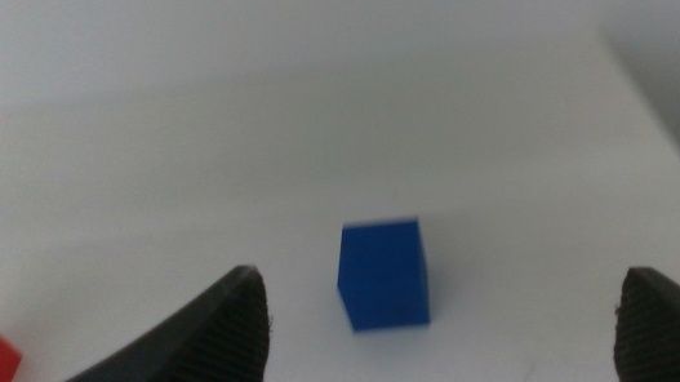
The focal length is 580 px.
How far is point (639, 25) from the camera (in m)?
0.637
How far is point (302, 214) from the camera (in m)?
0.462
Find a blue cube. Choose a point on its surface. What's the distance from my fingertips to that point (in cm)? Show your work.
Where the fingertips would meet: pixel (440, 310), depth ≈ 11.9 cm
Blue cube: pixel (382, 267), depth ≈ 34.5 cm
Ahead = object depth − fingertip depth = 34.5 − 11.9 = 22.6 cm
Right of the fingertips ≈ -2.0 cm
Down from the fingertips ≈ 3.6 cm
Total distance = √(ahead² + right² + down²) = √(22.6² + (-2.0)² + 3.6²) = 23.0 cm
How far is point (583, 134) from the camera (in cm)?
49.3
